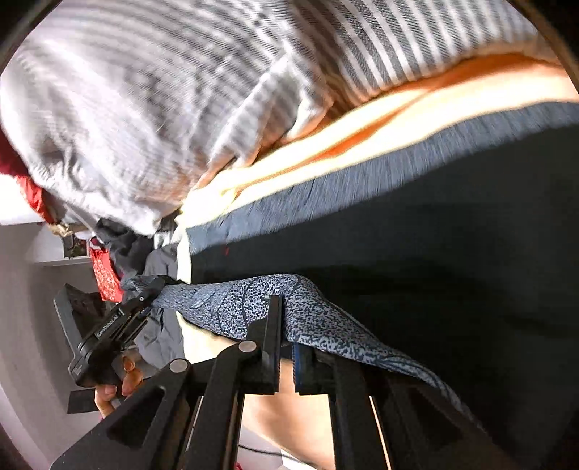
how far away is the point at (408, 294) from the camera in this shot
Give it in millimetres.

148mm

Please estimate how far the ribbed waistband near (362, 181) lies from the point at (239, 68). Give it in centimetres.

15.3cm

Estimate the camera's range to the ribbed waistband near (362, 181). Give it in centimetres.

18.5cm

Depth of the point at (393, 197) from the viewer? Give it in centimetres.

15.9cm

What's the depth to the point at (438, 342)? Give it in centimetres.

12.9cm

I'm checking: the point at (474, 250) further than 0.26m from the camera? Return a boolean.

false

